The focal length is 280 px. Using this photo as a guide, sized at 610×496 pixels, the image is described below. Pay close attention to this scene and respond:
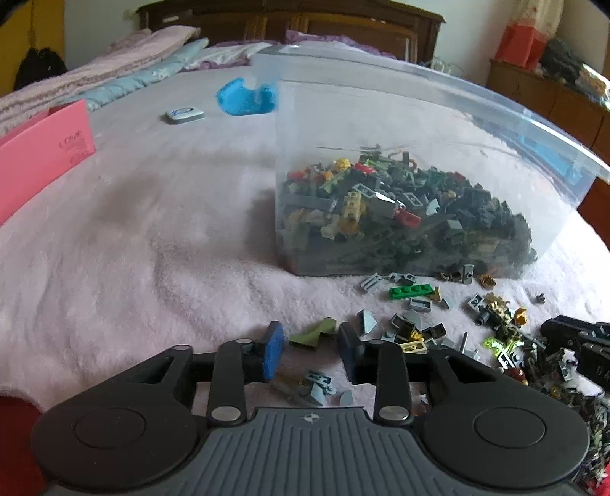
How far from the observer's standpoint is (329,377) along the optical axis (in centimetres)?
14.4

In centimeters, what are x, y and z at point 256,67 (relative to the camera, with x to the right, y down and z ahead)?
(-2.4, -8.2, 9.9)

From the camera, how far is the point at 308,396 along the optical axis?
0.133 m

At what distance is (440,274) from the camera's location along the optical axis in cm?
20.3

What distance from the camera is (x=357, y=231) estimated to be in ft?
0.565

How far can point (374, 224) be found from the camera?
0.169 meters

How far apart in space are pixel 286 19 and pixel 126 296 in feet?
6.258

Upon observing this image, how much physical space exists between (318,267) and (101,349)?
0.151 meters

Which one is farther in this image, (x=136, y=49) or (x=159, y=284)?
(x=136, y=49)

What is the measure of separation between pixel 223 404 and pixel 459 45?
2.304 metres

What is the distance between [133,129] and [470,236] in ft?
1.747

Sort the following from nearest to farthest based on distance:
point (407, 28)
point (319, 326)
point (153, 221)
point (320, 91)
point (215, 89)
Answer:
point (320, 91) → point (319, 326) → point (153, 221) → point (215, 89) → point (407, 28)

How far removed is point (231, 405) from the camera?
0.062 metres

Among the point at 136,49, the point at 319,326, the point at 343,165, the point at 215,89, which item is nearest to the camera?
the point at 343,165

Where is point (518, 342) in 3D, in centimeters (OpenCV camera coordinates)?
(15.1, 5.9, 16.2)

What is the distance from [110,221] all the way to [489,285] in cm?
33.4

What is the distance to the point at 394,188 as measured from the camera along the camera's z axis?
151 millimetres

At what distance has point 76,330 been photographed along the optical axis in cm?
13.4

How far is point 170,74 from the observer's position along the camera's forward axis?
3.331ft

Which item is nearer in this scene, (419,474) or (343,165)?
(419,474)

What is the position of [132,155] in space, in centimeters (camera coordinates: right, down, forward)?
(-24.5, -14.5, 31.4)

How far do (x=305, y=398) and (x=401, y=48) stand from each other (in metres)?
1.974

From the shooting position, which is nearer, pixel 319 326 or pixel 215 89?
pixel 319 326
